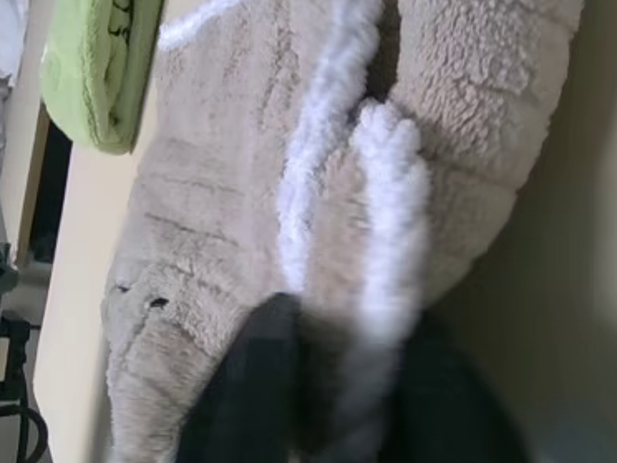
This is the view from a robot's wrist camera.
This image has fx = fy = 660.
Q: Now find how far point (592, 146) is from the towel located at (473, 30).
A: approx. 3.2 centimeters
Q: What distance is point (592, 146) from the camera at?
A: approx. 11.8 centimeters
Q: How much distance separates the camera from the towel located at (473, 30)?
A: approx. 10.6 centimeters
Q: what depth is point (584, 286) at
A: approx. 11.4 centimeters
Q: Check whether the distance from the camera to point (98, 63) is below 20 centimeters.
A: no
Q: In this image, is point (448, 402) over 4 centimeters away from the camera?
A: yes
